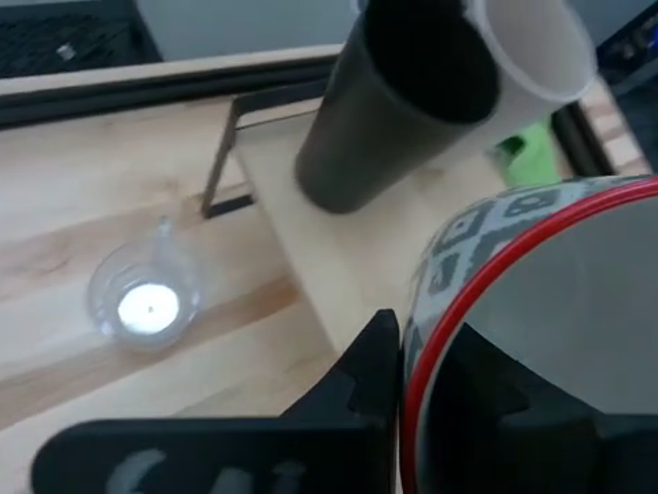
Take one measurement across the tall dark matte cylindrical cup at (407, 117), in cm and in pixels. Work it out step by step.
Real size: about 6.8 cm
Edges: (331, 83), (456, 139)
Apparent size = sqrt((456 - 331)^2 + (139 - 83)^2) = 137 px
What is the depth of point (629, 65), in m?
2.234
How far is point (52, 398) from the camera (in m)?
0.325
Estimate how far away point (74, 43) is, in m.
0.663
